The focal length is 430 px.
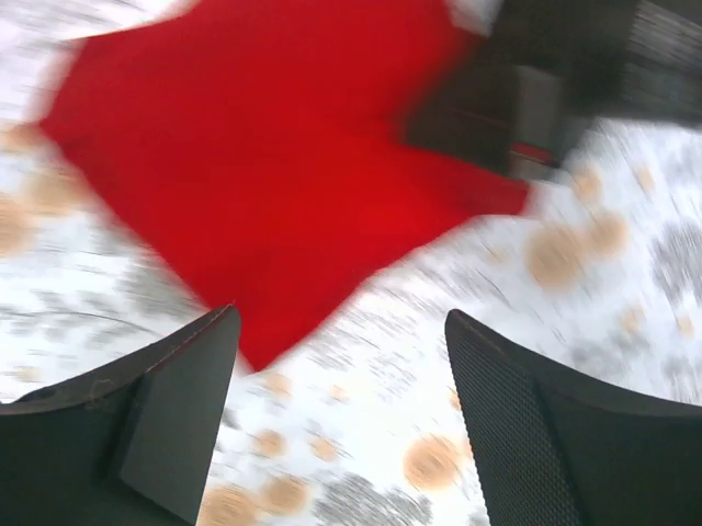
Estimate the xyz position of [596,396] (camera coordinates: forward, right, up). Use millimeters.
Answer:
(75, 45, -23)

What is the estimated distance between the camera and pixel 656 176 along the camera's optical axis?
30.6cm

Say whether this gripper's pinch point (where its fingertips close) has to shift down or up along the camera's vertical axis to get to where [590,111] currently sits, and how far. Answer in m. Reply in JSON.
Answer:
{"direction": "up", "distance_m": 0.076}

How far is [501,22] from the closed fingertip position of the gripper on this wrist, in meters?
0.13

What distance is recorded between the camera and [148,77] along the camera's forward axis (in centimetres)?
25.9

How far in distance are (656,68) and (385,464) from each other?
0.889ft

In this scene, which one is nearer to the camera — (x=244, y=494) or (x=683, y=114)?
(x=683, y=114)

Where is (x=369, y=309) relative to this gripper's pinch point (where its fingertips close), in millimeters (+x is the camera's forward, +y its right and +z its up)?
(141, 19, -11)

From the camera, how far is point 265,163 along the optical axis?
270mm

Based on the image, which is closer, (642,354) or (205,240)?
(205,240)

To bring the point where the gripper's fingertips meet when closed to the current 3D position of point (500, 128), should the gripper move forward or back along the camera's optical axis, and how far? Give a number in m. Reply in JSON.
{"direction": "forward", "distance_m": 0.041}

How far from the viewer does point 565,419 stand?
0.228ft

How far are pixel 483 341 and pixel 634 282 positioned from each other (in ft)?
0.88

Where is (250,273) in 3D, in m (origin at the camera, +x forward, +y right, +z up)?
(0.276, -0.059, -0.004)

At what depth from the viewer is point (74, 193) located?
0.863 ft

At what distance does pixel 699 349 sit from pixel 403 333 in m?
0.23

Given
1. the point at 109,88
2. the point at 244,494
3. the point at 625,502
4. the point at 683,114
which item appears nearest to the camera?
the point at 625,502

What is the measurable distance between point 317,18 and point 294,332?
19.8 cm

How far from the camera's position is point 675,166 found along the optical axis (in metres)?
0.31

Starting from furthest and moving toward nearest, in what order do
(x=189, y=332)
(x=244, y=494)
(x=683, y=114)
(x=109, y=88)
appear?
(x=244, y=494), (x=109, y=88), (x=683, y=114), (x=189, y=332)

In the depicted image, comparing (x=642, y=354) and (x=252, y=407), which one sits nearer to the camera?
(x=252, y=407)

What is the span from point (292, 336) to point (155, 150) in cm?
14.5

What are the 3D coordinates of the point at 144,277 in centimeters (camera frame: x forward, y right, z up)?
(27.2, -12.6, -0.7)

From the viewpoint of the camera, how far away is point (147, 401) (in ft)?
0.28

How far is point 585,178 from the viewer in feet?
0.98

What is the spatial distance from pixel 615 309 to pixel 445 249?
13.8cm

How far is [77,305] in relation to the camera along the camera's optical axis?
0.27 metres
